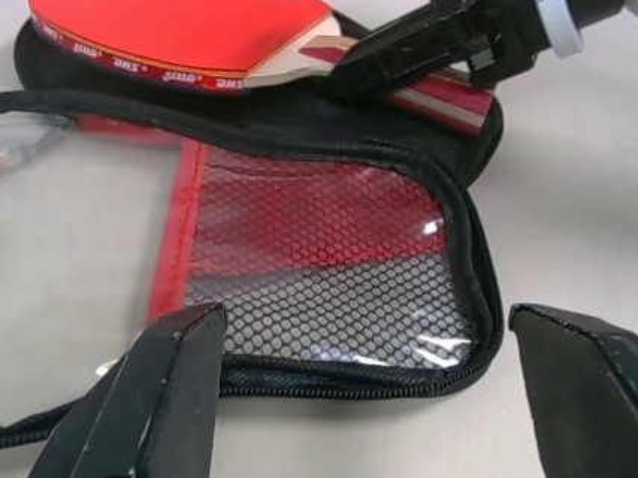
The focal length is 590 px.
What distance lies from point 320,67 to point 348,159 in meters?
0.055

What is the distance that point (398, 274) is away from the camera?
0.232 metres

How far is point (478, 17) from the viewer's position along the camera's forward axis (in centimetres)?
24.5

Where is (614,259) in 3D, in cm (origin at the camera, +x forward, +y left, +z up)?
(24.9, -12.6, -0.9)

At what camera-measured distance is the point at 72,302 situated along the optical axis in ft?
0.694

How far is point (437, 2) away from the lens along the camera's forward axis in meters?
0.247

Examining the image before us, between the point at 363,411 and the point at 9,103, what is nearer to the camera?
the point at 363,411

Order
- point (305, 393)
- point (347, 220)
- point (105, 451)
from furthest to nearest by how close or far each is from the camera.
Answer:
point (347, 220)
point (305, 393)
point (105, 451)

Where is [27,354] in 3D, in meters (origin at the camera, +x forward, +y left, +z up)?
(0.194, 0.097, -0.039)

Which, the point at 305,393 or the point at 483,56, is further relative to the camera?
the point at 483,56

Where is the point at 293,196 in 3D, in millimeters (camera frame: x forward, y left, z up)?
(254, 11, 18)

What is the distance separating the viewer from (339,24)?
0.354 meters

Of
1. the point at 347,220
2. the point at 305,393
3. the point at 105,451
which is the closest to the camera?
the point at 105,451

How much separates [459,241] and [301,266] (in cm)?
6.7

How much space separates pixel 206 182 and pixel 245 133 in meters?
0.033

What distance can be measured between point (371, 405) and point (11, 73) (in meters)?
0.267

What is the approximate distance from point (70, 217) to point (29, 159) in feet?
0.150

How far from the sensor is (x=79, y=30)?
29.2 cm

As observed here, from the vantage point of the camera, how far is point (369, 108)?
0.302 meters

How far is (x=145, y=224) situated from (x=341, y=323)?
3.66 inches

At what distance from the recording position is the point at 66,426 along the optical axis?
2.55 inches

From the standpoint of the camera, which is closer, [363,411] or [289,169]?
[363,411]

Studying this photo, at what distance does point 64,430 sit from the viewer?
0.211 feet
